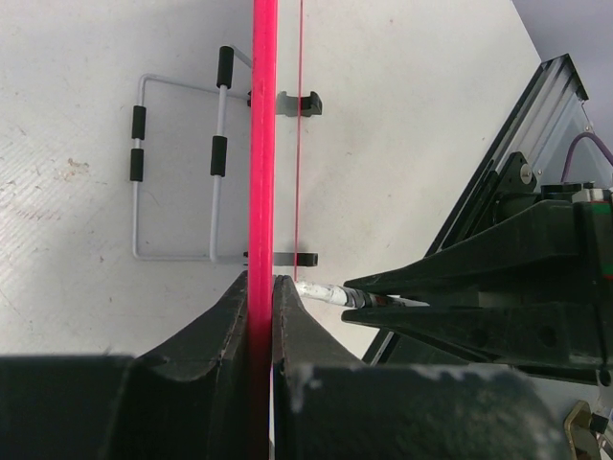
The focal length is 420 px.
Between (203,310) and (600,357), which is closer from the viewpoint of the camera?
(600,357)

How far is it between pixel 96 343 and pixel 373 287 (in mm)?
232

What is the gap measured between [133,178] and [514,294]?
0.926 feet

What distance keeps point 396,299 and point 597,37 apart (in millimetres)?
657

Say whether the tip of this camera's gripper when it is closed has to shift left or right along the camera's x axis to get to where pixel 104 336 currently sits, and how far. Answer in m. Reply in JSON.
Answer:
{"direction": "left", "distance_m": 0.149}

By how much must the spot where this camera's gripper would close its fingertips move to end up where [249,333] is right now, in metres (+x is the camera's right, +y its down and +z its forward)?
(0.001, 0.007, -0.046)

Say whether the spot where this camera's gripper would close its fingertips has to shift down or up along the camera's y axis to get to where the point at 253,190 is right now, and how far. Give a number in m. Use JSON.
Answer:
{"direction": "up", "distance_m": 0.028}

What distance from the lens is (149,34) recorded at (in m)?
0.339

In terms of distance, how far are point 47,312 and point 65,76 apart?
0.181 meters

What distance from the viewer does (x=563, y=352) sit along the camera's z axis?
5.83 inches

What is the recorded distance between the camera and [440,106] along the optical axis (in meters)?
0.537

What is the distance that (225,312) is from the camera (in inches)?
4.00

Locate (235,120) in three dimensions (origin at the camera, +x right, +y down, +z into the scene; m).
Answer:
(-0.067, -0.102, 0.384)

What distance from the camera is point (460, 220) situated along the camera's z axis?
0.562 meters

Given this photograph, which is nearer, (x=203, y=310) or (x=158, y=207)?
(x=158, y=207)

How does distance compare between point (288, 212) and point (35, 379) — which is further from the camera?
point (288, 212)

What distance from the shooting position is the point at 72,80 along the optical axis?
1.008 ft

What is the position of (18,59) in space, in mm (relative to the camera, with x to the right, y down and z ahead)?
(-210, -124, 287)

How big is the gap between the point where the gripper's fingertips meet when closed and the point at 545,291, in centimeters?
11.5

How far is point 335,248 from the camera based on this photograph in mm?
451

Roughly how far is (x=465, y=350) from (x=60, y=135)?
31.0cm

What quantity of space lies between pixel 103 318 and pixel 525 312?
0.975 feet

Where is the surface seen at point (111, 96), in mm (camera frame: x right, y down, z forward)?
(-157, -107, 323)

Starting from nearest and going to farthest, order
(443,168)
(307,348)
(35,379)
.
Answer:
(35,379)
(307,348)
(443,168)

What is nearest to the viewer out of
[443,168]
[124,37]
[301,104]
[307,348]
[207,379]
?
[207,379]

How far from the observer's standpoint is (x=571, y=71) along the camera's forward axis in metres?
0.707

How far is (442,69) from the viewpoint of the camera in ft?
1.765
